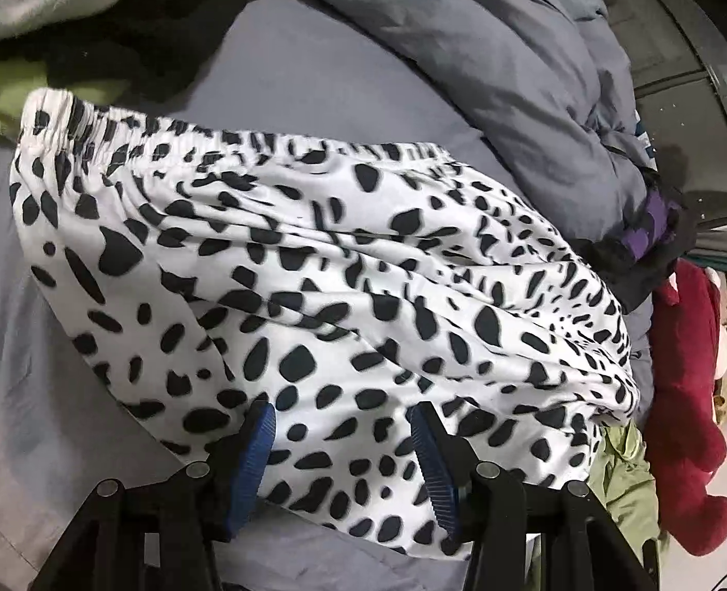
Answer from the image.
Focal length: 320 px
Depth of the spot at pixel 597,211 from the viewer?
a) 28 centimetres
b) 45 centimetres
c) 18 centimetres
a
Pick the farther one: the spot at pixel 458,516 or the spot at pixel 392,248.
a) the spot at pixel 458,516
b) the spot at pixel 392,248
b
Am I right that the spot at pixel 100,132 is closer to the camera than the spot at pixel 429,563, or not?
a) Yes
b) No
a
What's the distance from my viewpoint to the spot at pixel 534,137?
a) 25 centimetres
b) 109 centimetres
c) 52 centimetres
a
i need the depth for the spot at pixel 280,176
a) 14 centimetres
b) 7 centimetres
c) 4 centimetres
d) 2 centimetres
a
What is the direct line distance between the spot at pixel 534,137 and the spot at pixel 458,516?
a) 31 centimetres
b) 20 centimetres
a
